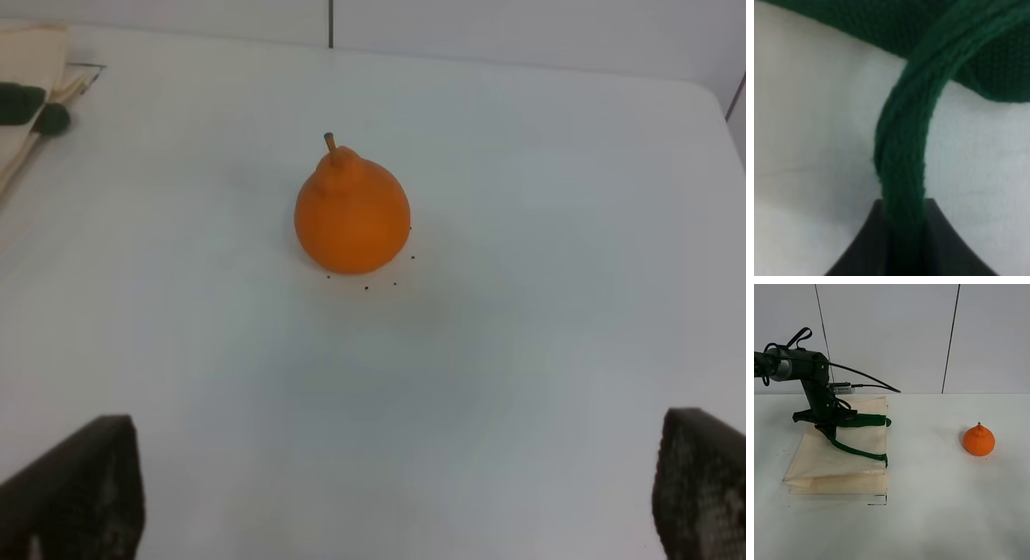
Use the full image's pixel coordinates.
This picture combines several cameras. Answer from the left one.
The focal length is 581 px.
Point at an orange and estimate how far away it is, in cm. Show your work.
Location: (351, 216)
Endpoints: (303, 186), (401, 249)
Apparent size = √((401 − 303)² + (249 − 186)²) = 117 px
Actual size ≈ 8.7 cm
Depth = focal length × actual size / apparent size = 581 × 8.7 / 117 = 43.2 cm
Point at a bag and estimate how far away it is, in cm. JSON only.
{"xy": [25, 59], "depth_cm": 60.0}
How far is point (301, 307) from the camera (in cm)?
43.8
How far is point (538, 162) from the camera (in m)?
0.546
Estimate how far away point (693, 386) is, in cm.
39.6
